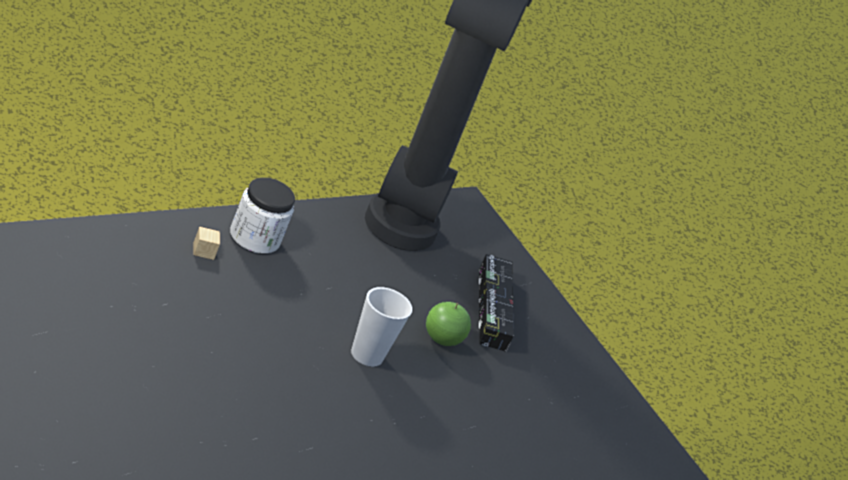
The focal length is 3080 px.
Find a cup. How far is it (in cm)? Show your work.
Position in the image: (379, 325)
Edge pixels: (360, 361), (395, 291)
Apparent span = √((395 − 360)² + (361 − 291)²) = 78 px
Physical span ≈ 12.1 cm
Depth = focal length × physical span / apparent span = 3080 × 12.1 / 78 = 477.8 cm
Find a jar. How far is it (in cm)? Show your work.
Position in the image: (263, 215)
Edge pixels: (249, 250), (277, 180)
Apparent span = √((277 − 249)² + (250 − 180)²) = 75 px
Physical span ≈ 12.1 cm
Depth = focal length × physical span / apparent span = 3080 × 12.1 / 75 = 496.9 cm
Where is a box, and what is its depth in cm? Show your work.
Position in the image: (496, 303)
Edge pixels: (479, 303), (512, 303)
Apparent span = 512 − 479 = 33 px
Physical span ≈ 5.4 cm
Depth = focal length × physical span / apparent span = 3080 × 5.4 / 33 = 504.0 cm
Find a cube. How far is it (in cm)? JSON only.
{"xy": [206, 243], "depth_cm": 485.3}
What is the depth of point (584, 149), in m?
7.366
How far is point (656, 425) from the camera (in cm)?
492.7
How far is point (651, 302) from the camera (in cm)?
694.5
